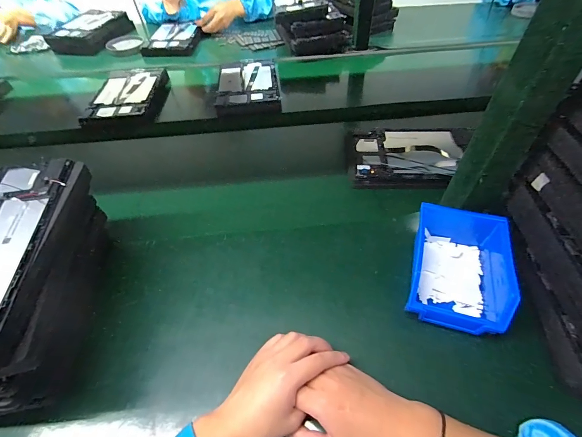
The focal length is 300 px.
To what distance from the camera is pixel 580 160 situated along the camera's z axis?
304 millimetres

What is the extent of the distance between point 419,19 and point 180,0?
1171mm

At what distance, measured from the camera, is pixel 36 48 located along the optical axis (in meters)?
1.054

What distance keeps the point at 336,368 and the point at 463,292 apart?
20.2 centimetres

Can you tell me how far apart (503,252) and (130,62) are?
1.194m

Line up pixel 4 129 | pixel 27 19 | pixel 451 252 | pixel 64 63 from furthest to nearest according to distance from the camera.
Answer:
pixel 27 19 → pixel 64 63 → pixel 4 129 → pixel 451 252

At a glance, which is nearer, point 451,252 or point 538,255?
point 538,255

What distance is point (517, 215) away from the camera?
393 millimetres

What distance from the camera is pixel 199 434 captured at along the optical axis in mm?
279

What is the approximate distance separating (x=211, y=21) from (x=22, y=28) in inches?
32.03

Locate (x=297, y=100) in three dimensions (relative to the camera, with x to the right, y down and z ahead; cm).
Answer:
(2.4, -41.3, 105.0)

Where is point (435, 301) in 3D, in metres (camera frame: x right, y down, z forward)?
(0.187, 0.108, 0.383)

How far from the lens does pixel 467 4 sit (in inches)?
58.77

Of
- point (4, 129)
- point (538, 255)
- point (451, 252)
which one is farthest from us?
point (4, 129)

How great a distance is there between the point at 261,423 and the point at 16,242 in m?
0.297

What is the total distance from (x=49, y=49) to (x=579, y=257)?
1.480 meters

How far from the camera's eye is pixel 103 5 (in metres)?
1.408

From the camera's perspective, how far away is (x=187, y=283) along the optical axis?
0.423m

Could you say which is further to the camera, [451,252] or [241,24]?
[241,24]

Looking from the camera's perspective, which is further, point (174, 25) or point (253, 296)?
point (174, 25)

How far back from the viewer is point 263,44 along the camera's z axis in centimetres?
99.9

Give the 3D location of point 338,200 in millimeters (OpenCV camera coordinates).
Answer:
(86, -32, 537)

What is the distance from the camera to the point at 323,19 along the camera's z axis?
2.977 feet
